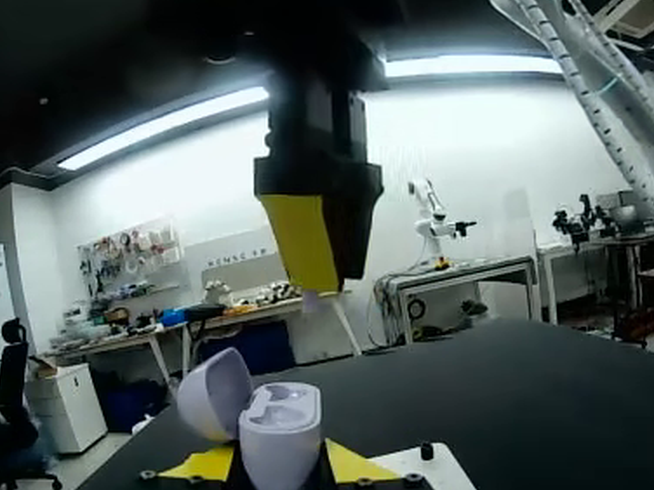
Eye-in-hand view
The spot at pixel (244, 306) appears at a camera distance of 266cm.
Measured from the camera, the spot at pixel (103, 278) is 309cm away.
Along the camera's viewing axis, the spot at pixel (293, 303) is 260cm out.
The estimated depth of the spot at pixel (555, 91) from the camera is 311cm.
